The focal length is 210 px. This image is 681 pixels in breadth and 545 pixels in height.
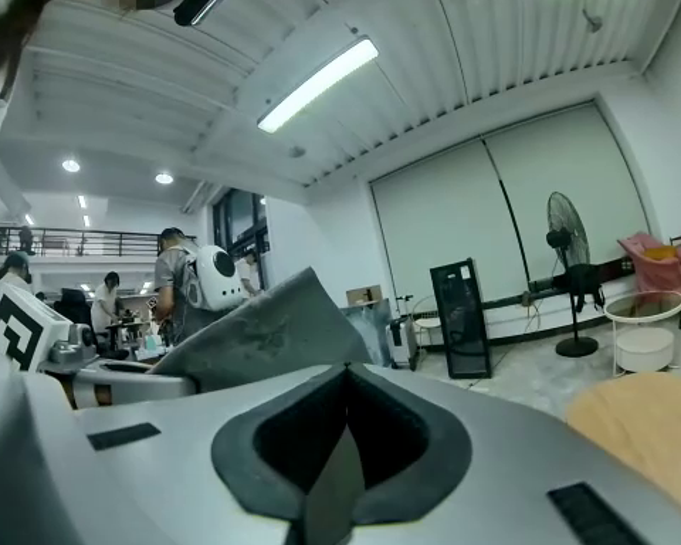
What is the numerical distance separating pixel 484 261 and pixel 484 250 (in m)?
0.146

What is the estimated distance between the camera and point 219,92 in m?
1.475

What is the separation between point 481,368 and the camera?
161.3 centimetres

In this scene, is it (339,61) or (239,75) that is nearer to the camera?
(339,61)

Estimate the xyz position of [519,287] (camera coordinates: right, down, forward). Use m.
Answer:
(2.215, 0.216, 2.167)

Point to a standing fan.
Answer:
[568,267]

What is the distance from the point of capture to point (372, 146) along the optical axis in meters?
2.846

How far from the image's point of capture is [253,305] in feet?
0.669

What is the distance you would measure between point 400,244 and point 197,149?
2.953 meters

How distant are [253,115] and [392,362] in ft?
10.158

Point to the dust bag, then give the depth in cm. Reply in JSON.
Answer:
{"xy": [263, 331], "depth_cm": 20.5}

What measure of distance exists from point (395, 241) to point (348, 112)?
6.131 feet

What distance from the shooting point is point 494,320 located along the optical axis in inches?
85.42

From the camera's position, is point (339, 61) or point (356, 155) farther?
point (356, 155)

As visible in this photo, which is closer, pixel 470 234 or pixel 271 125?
pixel 271 125

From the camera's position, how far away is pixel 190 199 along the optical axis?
256.70 inches

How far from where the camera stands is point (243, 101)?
1546mm

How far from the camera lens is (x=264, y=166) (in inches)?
111.75

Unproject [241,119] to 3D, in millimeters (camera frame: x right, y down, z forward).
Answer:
(-1028, -1546, 1778)
